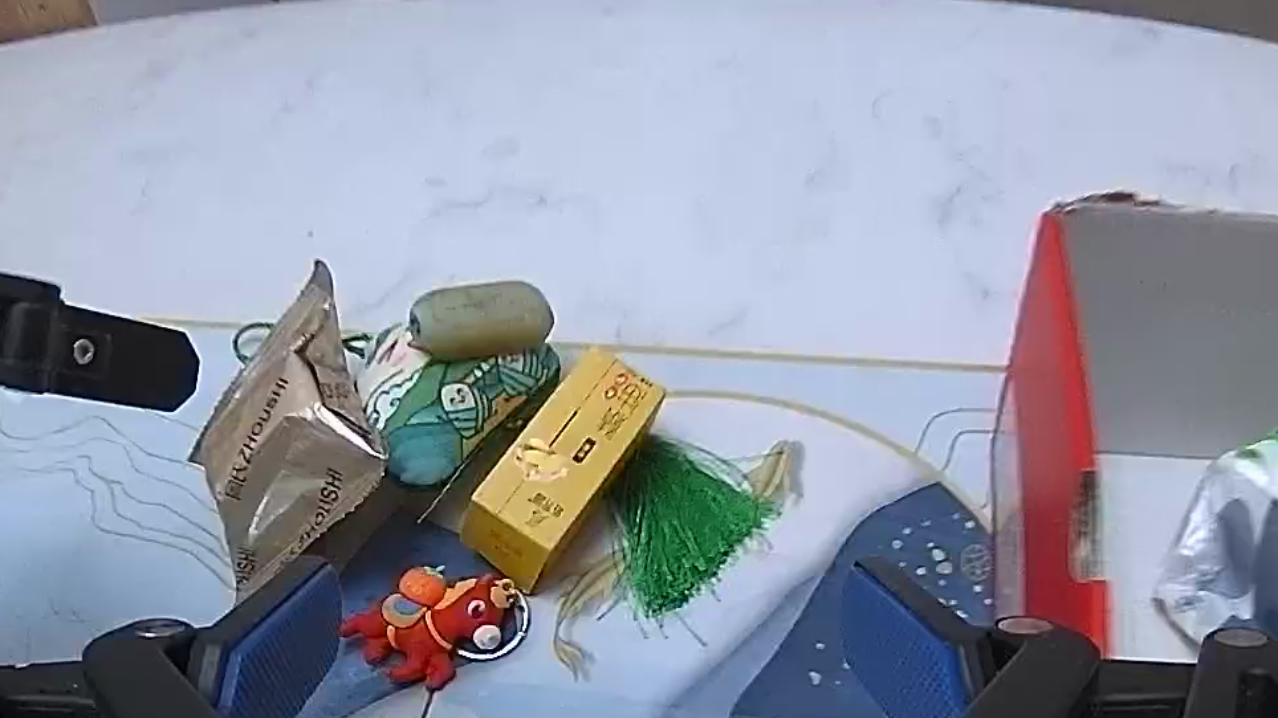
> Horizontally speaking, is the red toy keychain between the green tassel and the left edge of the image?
yes
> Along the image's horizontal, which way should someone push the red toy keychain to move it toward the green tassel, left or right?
right
